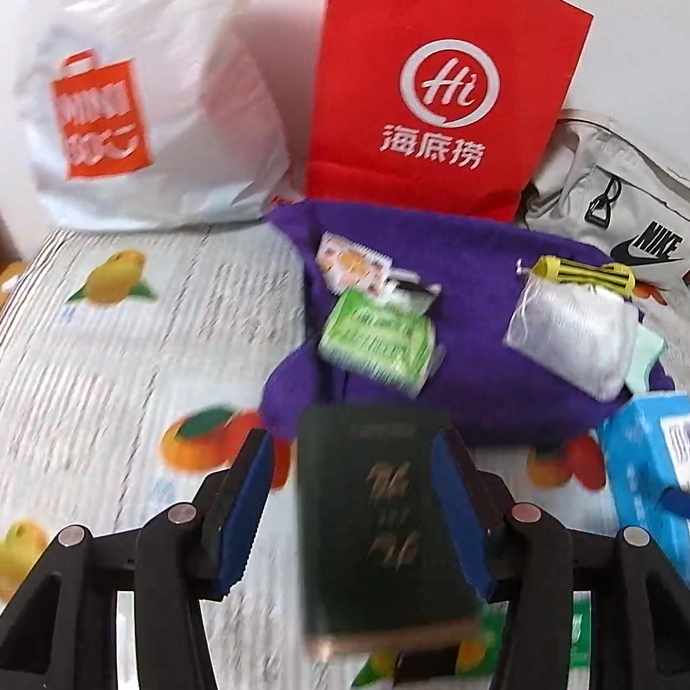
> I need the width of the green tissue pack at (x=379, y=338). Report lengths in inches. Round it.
about 2in
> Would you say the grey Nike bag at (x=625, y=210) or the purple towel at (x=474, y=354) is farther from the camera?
the grey Nike bag
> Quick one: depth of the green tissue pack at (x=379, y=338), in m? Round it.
about 0.25m
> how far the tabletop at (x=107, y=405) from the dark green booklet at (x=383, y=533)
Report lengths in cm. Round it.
about 19cm
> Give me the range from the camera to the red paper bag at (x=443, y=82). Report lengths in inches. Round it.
about 11in
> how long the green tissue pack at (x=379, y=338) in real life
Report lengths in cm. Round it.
about 8cm
